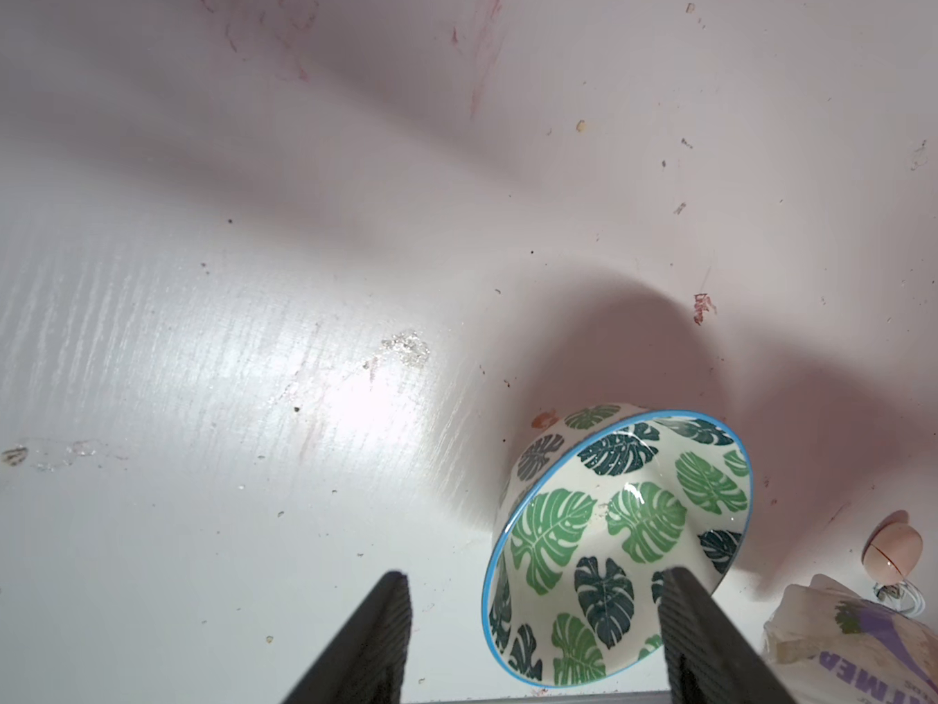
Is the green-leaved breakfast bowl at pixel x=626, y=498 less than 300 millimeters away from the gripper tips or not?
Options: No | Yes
Yes
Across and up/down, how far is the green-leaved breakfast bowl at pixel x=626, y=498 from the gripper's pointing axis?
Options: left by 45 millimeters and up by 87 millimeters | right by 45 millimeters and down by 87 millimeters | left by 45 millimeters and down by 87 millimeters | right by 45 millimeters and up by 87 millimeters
right by 45 millimeters and down by 87 millimeters
